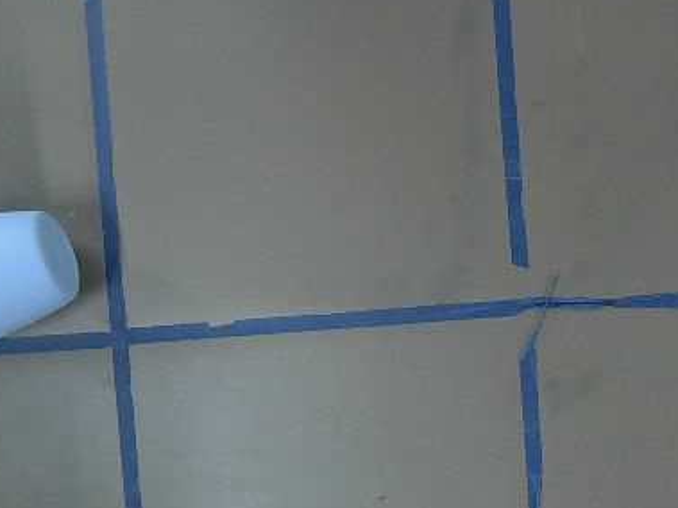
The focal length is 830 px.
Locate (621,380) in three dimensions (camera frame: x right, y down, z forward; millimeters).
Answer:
(167, 75, 476)

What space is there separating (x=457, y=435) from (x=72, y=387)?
23.4 centimetres

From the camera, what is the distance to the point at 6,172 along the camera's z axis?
530mm

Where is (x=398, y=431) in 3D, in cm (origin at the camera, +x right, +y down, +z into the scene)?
(3.5, 10.7, 49.3)

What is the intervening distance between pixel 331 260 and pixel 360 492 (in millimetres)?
141

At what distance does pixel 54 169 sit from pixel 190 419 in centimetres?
17.2

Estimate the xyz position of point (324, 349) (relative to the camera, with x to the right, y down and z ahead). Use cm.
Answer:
(-0.8, 5.7, 50.1)

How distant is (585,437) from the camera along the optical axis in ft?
1.568

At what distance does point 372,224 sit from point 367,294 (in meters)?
0.042

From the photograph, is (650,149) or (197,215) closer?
(650,149)

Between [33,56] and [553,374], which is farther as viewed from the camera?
[33,56]

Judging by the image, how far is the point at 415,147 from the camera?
0.497 meters

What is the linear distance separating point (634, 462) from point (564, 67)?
0.239 meters

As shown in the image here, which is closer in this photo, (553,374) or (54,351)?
(553,374)

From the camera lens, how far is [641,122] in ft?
1.573

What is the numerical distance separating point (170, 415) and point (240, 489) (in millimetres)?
61

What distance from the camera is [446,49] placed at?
49.6cm

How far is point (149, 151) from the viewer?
518mm

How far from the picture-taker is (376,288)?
49.7cm

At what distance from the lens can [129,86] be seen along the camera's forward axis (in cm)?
52.1

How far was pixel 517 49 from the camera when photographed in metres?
0.490
